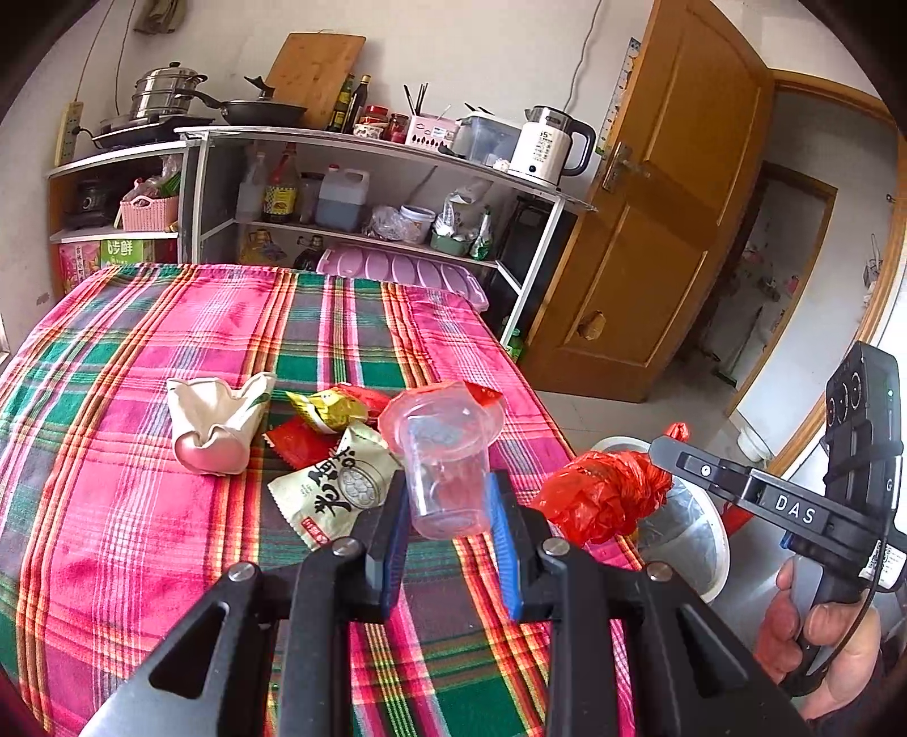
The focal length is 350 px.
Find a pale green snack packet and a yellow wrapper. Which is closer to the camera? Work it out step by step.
Pale green snack packet: at (322, 497), depth ≈ 17.2 cm
Yellow wrapper: at (329, 410), depth ≈ 20.6 cm
Depths: 17.2 < 20.6
Answer: pale green snack packet
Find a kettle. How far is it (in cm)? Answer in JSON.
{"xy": [546, 139], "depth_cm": 71.9}
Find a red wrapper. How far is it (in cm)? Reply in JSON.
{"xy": [600, 495], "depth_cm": 15.1}
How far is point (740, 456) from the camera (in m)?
1.549
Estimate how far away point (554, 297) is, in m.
1.110
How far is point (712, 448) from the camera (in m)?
1.490
